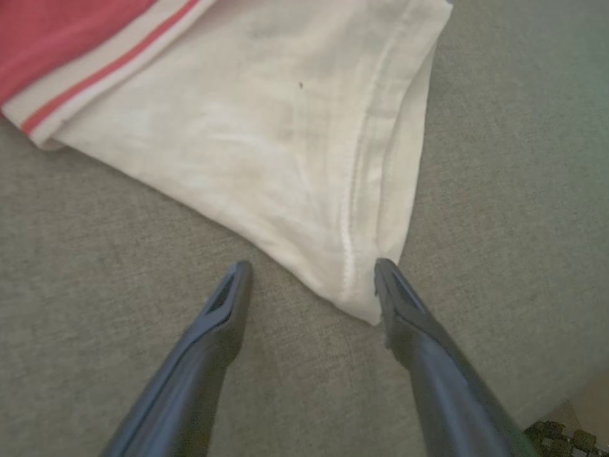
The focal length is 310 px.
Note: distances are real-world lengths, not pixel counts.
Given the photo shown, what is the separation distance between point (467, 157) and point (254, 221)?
0.10 m

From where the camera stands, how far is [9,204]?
0.303 ft

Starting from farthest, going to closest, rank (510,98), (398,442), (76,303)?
(510,98), (398,442), (76,303)

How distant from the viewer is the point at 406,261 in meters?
0.12

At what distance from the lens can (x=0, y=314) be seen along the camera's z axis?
8.6cm

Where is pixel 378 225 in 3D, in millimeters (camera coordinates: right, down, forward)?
(27, -1, 114)

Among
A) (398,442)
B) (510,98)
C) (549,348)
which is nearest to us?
(398,442)

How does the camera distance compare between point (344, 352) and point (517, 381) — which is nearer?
point (344, 352)

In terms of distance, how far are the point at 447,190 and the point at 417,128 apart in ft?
0.10

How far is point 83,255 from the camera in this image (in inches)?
3.70

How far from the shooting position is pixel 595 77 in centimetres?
18.2

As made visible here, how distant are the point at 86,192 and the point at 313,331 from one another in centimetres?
8.6

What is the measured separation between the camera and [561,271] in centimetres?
14.2

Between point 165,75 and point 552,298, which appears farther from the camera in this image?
point 552,298

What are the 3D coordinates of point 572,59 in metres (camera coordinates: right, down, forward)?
(0.168, -0.106, 0.182)

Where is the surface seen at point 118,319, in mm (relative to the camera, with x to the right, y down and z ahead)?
(-55, 27, 93)

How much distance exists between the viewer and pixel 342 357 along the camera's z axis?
4.29 inches

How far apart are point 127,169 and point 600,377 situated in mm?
230

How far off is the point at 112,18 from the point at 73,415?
0.405 ft

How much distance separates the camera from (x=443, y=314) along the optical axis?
0.12 m

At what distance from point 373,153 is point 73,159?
10.2 centimetres

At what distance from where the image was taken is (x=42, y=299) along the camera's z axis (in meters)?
0.09

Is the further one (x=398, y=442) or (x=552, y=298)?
(x=552, y=298)
